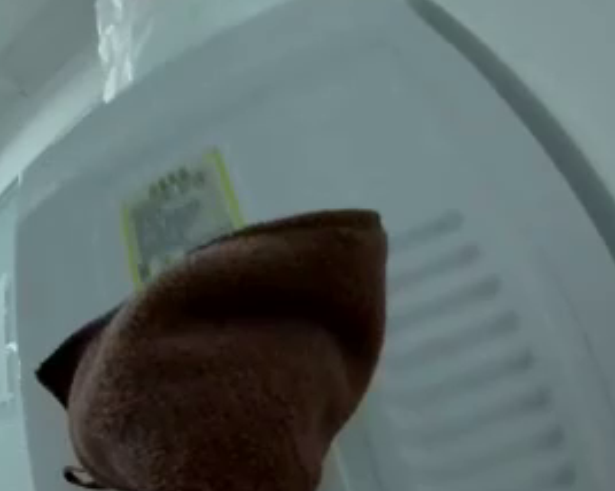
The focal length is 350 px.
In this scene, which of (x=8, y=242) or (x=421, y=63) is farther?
(x=8, y=242)

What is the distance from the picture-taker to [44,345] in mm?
130

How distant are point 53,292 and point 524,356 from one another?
19.5 centimetres

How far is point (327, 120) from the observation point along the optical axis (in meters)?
0.143

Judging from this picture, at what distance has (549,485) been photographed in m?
0.077

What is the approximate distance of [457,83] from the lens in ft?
0.452

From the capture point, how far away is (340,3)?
17.6 cm

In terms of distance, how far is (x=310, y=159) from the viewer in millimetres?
137

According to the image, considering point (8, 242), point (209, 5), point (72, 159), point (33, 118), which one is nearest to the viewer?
point (72, 159)

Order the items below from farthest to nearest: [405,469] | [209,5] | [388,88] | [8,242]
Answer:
[8,242]
[209,5]
[388,88]
[405,469]

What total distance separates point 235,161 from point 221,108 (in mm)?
35

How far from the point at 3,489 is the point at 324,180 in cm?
189.8

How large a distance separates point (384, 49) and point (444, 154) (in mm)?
64

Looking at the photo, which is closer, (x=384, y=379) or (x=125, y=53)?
(x=384, y=379)

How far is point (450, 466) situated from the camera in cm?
8.5

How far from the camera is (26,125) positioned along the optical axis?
6.037 feet

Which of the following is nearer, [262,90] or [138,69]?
[262,90]

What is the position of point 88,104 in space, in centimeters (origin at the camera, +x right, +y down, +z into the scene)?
(-112.5, -81.0, 162.2)

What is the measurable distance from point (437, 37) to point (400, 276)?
11.5cm

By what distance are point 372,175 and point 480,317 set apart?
0.060m

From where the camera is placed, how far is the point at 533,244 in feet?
0.350

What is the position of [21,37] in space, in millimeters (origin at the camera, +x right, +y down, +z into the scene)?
(-1740, -1468, 1706)

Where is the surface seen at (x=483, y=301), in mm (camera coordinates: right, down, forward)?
(54, 15, 103)
